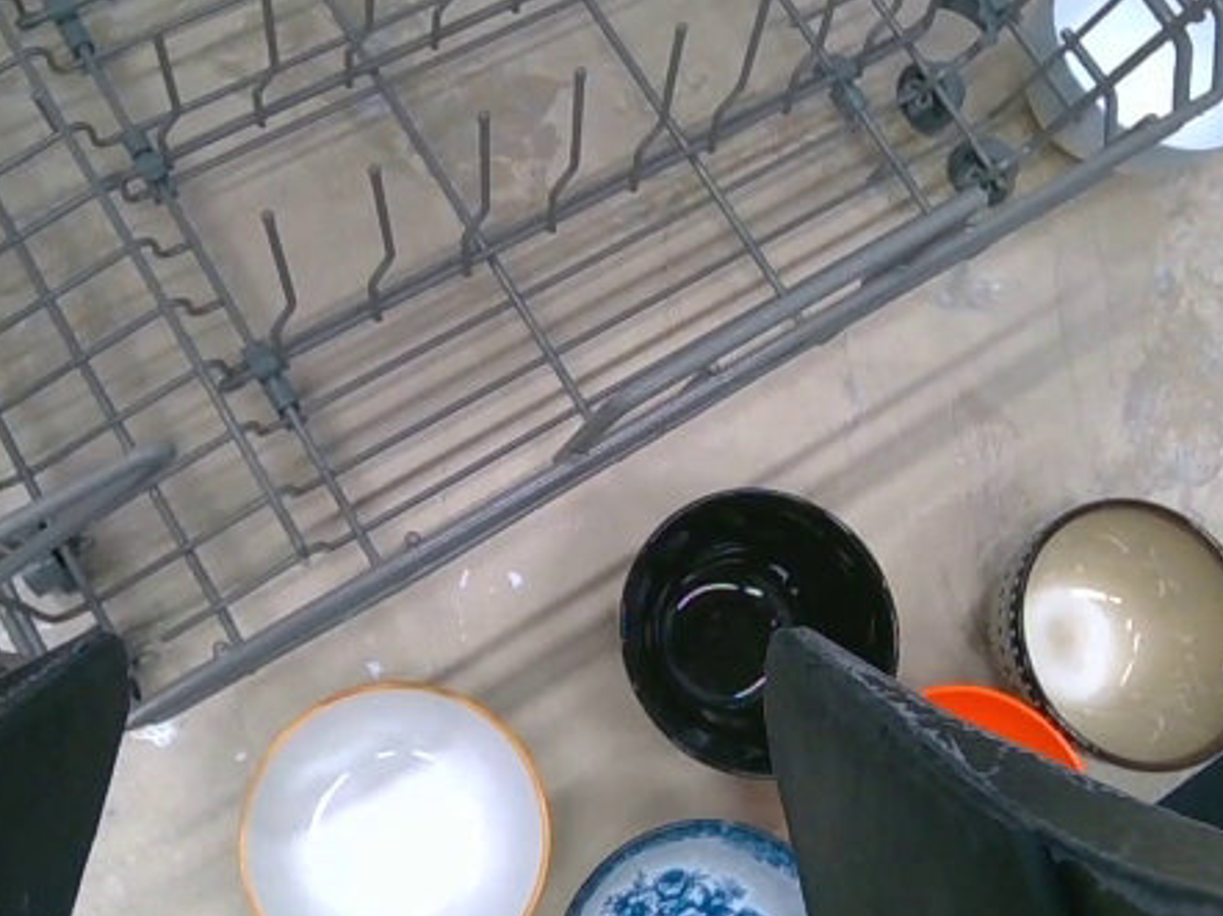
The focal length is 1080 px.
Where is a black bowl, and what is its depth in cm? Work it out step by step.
Location: (745, 563)
Endpoints: (646, 707), (855, 535)
Span in the image = √((855 − 646)² + (707 − 535)²) = 271 px
Physical span ≈ 11.0 cm
Distance = focal length × physical span ÷ span in the image = 1080 × 11.0 ÷ 271 = 43.8 cm
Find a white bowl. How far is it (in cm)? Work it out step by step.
Location: (394, 839)
Endpoints: (242, 842), (549, 842)
Span in the image = 549 − 242 = 307 px
Physical span ≈ 11.4 cm
Distance = focal length × physical span ÷ span in the image = 1080 × 11.4 ÷ 307 = 40.1 cm
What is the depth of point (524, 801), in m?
0.410
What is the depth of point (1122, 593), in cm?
48.3
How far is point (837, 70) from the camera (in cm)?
54.4
